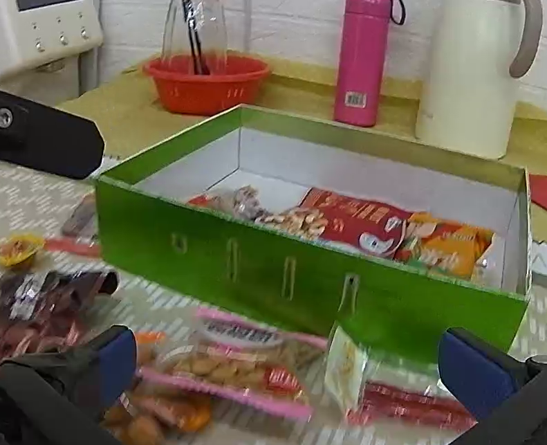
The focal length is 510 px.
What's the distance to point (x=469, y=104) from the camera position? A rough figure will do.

0.61 m.

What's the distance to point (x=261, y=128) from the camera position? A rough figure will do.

0.50 m.

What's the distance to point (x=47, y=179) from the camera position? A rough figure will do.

0.49 m.

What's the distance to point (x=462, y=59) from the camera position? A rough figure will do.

0.59 m.

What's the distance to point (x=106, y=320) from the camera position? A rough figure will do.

0.31 m.

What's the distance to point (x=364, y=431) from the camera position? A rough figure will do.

0.25 m.

